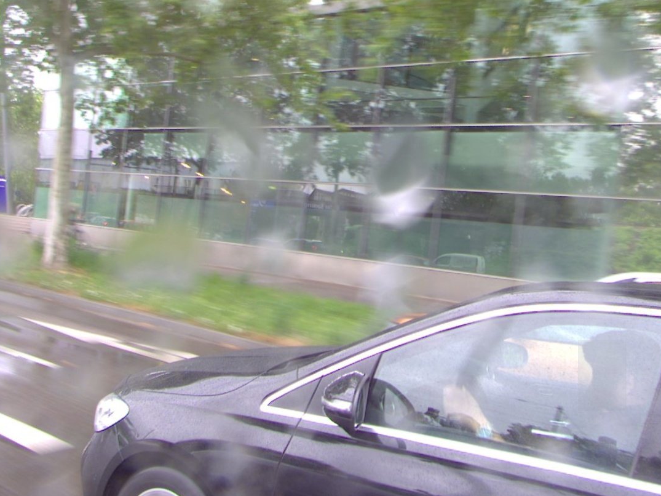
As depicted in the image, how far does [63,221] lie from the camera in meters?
14.9

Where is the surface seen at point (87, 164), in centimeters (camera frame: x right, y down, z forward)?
(-1160, -386, 2933)

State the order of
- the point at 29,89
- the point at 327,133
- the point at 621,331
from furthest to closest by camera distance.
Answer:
the point at 327,133, the point at 29,89, the point at 621,331

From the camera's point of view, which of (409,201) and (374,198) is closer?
(374,198)

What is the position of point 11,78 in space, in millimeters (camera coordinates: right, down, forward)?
(-10539, -5381, 20381)

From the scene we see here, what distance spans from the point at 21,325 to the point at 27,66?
49.8 feet

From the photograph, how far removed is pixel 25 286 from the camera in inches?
485

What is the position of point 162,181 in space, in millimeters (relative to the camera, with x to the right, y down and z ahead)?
(-7314, -2780, 26559)

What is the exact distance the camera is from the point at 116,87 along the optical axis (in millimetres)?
20052

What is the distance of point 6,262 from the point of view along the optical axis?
48.7 ft

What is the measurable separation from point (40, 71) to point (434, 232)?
1411 centimetres

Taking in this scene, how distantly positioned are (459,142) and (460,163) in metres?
2.90

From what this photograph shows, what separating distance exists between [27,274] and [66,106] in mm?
3967

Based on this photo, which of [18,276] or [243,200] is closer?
[18,276]

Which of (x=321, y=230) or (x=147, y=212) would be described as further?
(x=321, y=230)

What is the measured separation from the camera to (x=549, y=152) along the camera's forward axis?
29372 millimetres

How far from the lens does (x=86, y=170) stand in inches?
1158

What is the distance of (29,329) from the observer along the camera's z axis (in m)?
8.28

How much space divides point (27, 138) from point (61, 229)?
57.6 m

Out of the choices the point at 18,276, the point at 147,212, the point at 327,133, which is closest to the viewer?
the point at 18,276

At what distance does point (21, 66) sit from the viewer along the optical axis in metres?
18.3

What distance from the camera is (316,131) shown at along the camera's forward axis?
26.8 m

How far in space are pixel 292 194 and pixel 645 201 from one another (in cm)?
1176
